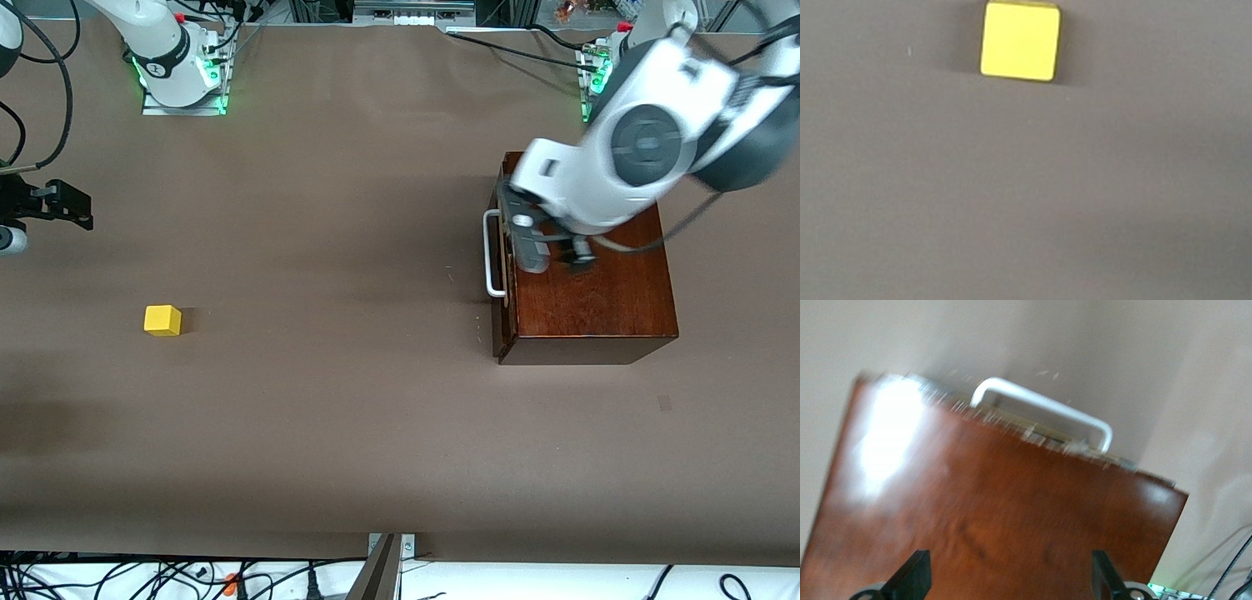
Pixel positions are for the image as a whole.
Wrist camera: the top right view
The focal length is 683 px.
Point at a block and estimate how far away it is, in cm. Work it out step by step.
Position in the image: (1022, 42)
Opposite edges: (1016, 80), (1025, 1)
Apparent size = sqrt((1025 - 1016)**2 + (80 - 1)**2) = 80 px
Actual size ~ 5.3 cm
Depth = focal length * actual size / apparent size = 683 * 5.3 / 80 = 45.2 cm
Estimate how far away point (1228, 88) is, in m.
0.511
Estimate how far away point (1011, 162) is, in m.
0.529
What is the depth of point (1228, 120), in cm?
51.6
